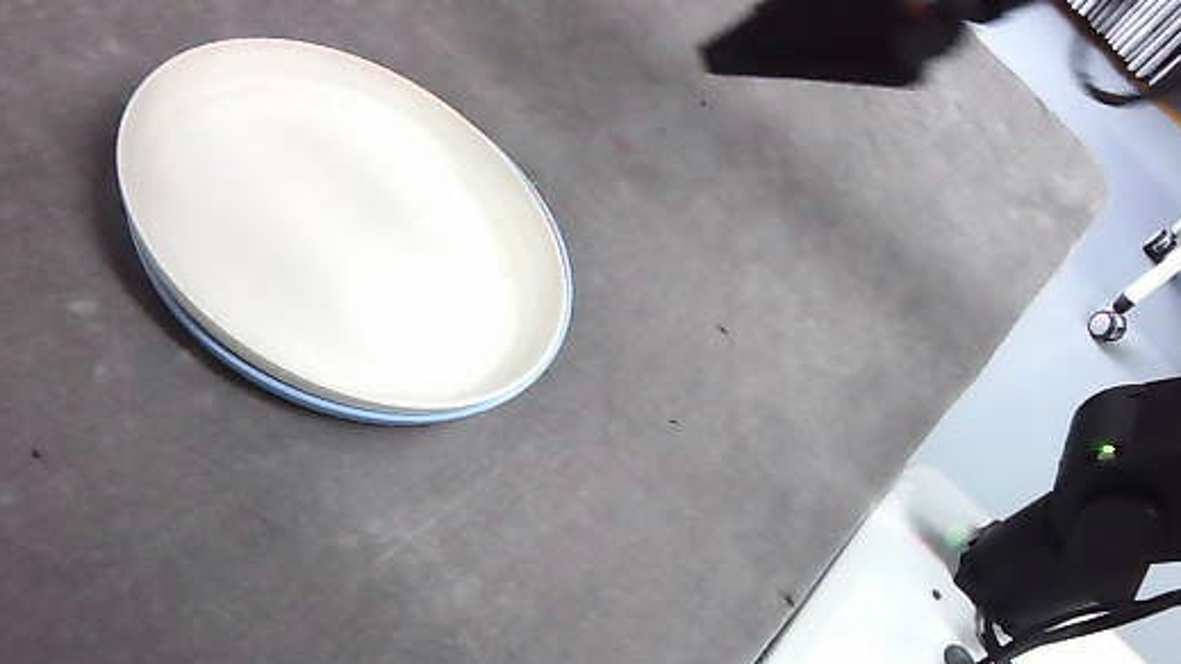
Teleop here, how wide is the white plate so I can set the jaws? 208 mm
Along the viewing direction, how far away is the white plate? 490 mm
